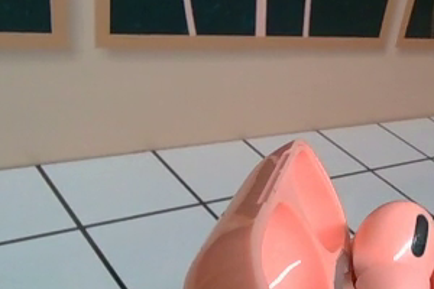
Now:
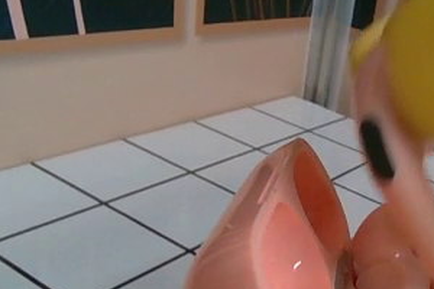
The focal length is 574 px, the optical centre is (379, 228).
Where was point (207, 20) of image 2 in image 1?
[408, 35]
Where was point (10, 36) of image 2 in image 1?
[252, 33]
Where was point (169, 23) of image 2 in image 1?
[376, 34]
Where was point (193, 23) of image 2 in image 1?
[395, 36]
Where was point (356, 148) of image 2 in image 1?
out of view
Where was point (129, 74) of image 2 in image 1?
[334, 75]
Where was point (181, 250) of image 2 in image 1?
hidden
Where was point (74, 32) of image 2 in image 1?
[299, 34]
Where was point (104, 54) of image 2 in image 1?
[319, 55]
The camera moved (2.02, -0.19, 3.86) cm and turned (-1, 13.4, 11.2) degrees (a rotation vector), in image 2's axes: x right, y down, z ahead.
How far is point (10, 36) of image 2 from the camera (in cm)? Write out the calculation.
In image 1: (252, 33)
Lens distortion: too large to triangulate
Depth by eye ≈ 46.2 cm
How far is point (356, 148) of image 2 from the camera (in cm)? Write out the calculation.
In image 1: out of view, so can't triangulate
Depth by eye ≈ 70.7 cm
